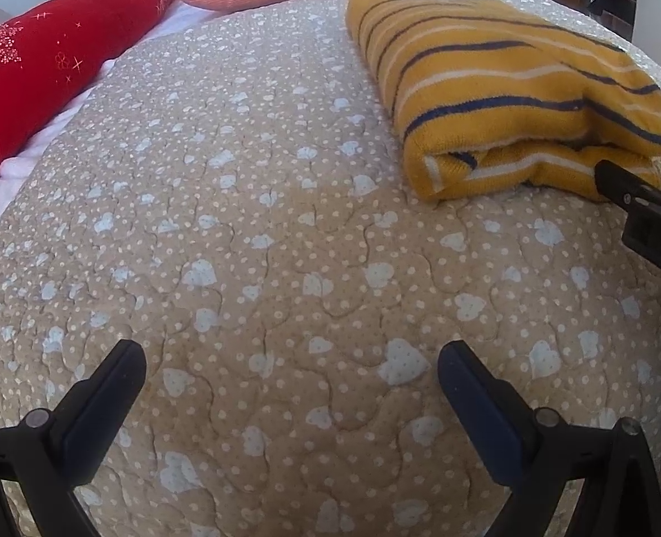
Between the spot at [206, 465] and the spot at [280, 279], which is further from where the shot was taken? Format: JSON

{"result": "spot at [280, 279]"}

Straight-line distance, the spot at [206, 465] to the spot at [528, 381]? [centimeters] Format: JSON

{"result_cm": 12.9}

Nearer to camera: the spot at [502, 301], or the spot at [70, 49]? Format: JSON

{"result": "spot at [502, 301]"}

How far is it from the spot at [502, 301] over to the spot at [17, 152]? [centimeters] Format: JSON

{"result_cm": 62.0}

